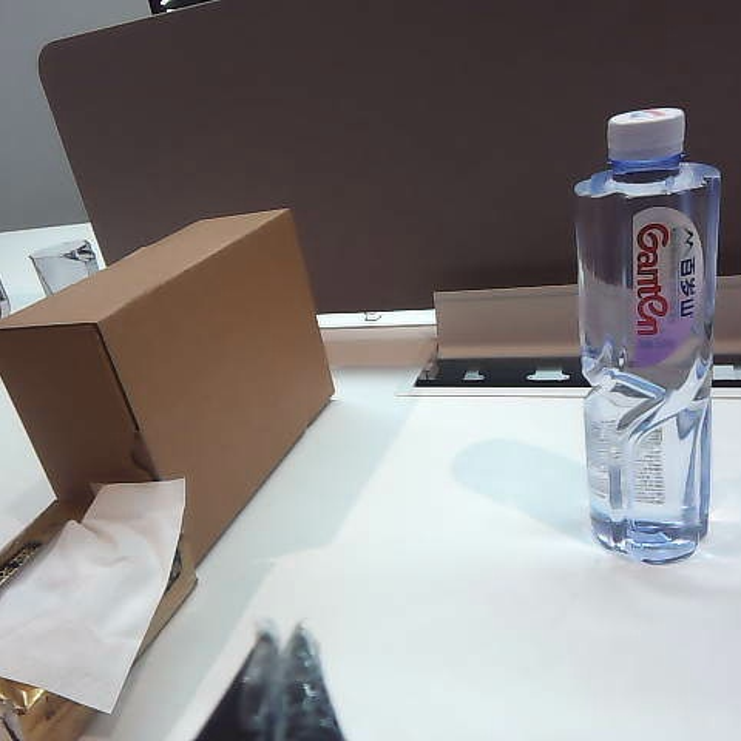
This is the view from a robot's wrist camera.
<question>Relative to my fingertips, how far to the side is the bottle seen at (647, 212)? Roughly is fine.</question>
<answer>13 centimeters right.</answer>
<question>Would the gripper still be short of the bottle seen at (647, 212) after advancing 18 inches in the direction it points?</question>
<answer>No.</answer>
